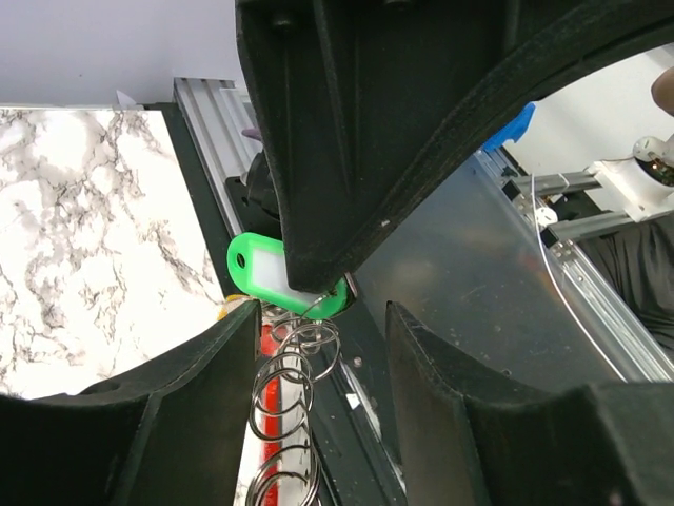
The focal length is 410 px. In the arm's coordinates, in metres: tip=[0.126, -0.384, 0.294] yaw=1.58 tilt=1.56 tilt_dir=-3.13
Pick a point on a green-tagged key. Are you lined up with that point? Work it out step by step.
Green-tagged key: at (256, 257)
Spot straight below the gripper: (322, 310)
Error right in the image ≈ -0.027 m
Error up in the image ≈ 0.007 m
Image right, in the arm's axes = (cos(yaw), sin(yaw)) = (cos(1.58), sin(1.58)) = (-0.009, 1.000)
Image up, in the arm's axes = (-sin(yaw), cos(yaw)) = (-1.000, -0.009)
Move = error right × image right + error up × image up = -0.027 × (-0.009, 1.000) + 0.007 × (-1.000, -0.009) = (-0.007, -0.027) m
New position = tip + move = (0.126, -0.384) + (-0.007, -0.027) = (0.119, -0.411) m
Length of the move = √((-0.007)² + (-0.027)²) = 0.028 m
Lined up (within 0.02 m)? 0.028 ≥ 0.02, so no
